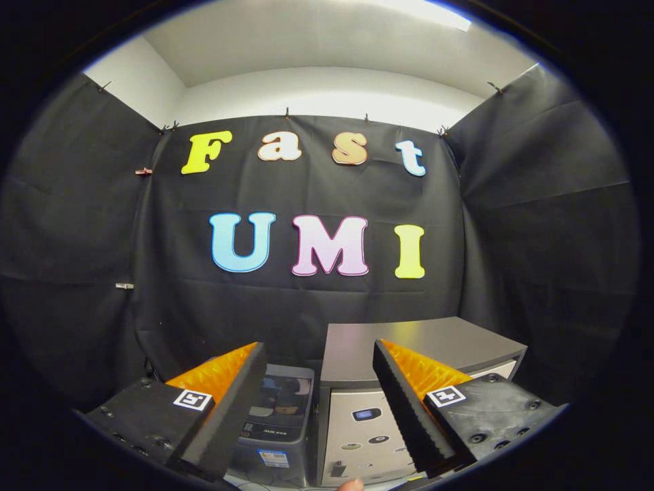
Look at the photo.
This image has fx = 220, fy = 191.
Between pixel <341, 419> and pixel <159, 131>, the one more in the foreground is pixel <341, 419>.
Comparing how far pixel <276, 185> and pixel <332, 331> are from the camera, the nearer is pixel <332, 331>.
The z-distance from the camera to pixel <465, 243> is 1030 millimetres.
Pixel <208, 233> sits 984 millimetres from the camera.
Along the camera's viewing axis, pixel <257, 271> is 981 millimetres out.
